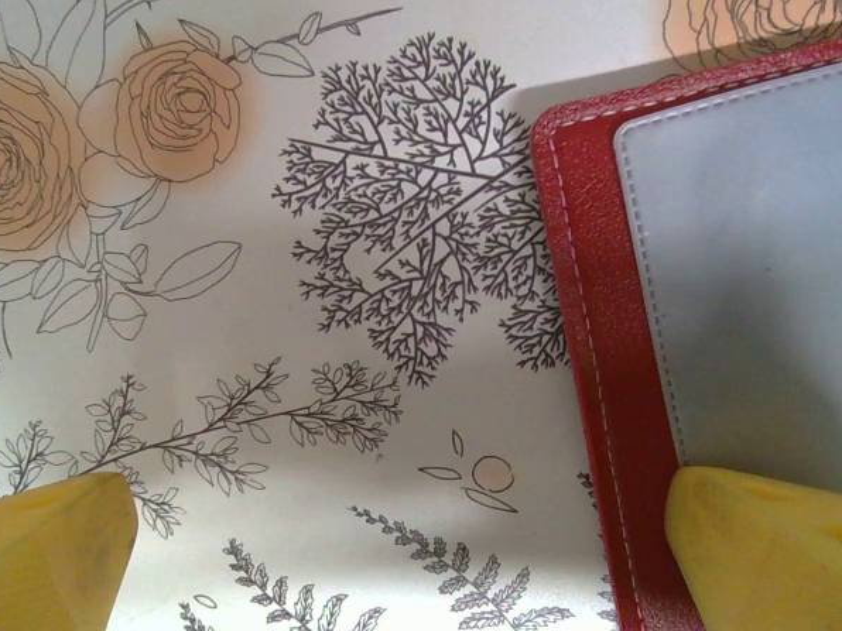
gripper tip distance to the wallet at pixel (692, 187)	6.8 centimetres
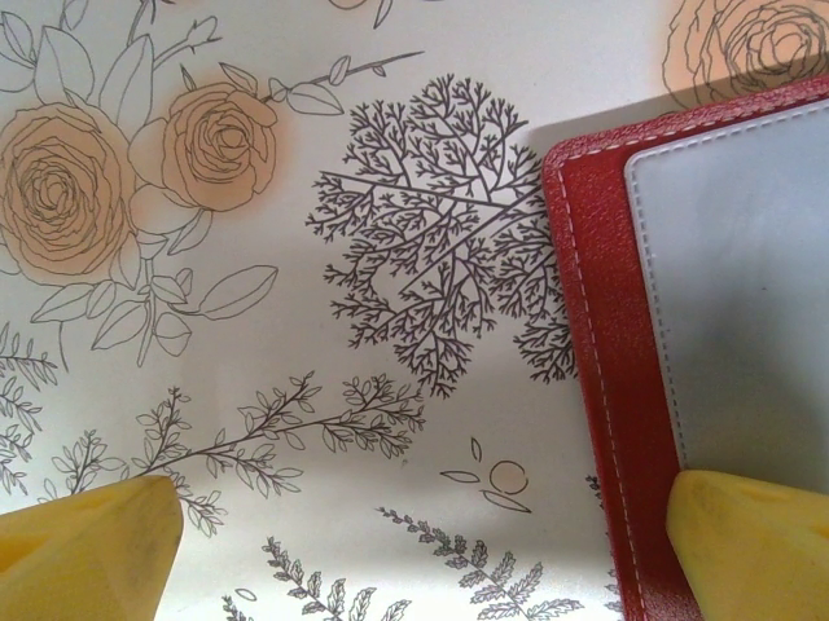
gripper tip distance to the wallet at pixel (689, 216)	6.7 centimetres
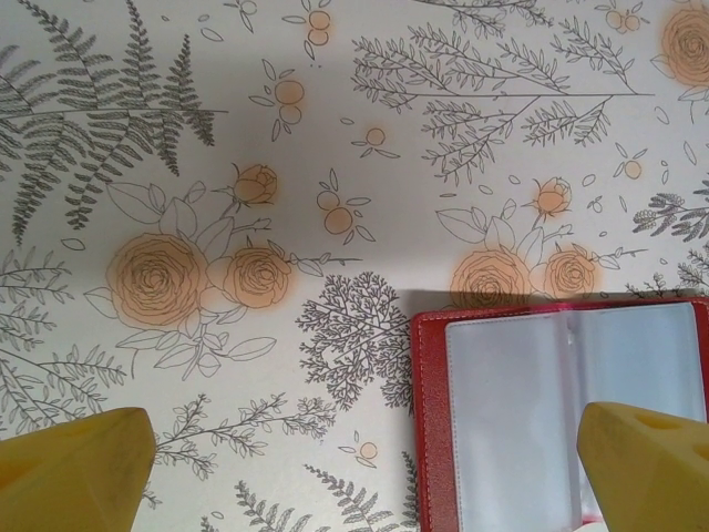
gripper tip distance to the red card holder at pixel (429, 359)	9.8 centimetres
